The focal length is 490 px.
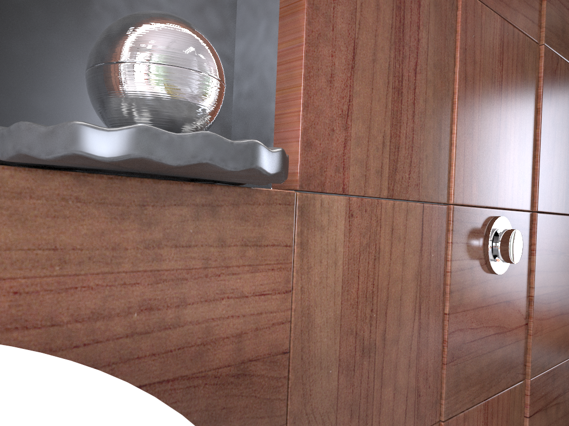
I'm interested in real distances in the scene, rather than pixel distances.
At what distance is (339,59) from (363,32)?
58 millimetres

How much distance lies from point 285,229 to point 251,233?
4 centimetres

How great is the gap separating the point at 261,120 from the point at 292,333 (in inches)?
9.2

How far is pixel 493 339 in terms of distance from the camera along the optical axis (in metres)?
0.83

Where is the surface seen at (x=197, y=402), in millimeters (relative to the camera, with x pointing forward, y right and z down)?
(424, -75, 163)

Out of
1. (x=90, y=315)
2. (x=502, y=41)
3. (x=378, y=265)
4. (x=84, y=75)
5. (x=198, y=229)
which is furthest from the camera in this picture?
(x=502, y=41)

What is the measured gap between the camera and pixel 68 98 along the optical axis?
0.46 metres

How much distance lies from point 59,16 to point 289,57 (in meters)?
0.22

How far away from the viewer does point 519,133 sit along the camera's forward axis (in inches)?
34.6

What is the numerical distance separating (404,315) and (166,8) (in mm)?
468

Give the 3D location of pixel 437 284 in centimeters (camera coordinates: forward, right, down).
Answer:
(70, 22, 10)

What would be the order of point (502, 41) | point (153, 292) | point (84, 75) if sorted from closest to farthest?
point (153, 292), point (84, 75), point (502, 41)

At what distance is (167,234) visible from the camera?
0.40 metres

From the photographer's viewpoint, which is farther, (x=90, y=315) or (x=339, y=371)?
(x=339, y=371)

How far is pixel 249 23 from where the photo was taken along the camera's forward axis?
1.86 ft

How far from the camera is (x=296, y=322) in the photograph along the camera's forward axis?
19.9 inches

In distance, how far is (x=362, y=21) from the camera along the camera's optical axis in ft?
1.86

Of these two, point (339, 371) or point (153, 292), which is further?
point (339, 371)

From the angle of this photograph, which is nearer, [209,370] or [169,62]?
[169,62]

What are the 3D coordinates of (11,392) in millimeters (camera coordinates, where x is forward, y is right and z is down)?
(191, -106, 70)

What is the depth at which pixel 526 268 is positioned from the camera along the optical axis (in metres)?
0.92

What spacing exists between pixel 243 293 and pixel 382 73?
1.05 ft

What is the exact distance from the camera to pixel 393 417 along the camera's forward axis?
63cm
